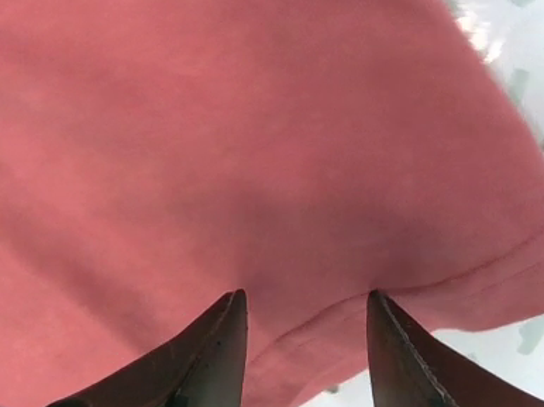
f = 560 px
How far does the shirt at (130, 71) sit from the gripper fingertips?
Roughly 7.2 centimetres.
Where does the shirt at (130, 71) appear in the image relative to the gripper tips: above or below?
Above.
